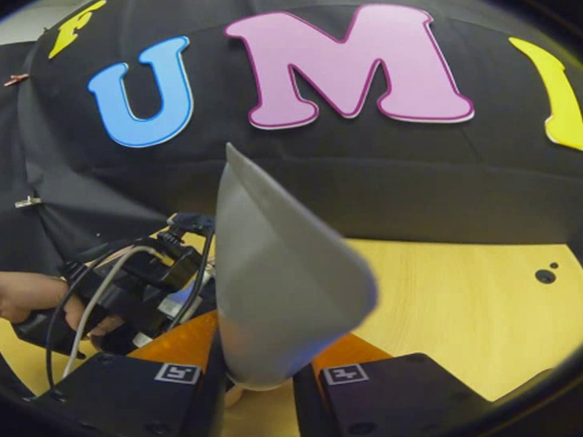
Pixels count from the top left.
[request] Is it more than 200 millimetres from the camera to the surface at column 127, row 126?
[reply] Yes
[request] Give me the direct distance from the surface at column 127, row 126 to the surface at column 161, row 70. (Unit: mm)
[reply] About 199 millimetres
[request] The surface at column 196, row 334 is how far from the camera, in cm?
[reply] About 9.8 centimetres
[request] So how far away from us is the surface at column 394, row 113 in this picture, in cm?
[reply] About 31.6 centimetres
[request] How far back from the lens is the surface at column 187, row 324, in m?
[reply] About 0.107 metres
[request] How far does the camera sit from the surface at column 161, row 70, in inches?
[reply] About 13.8 inches
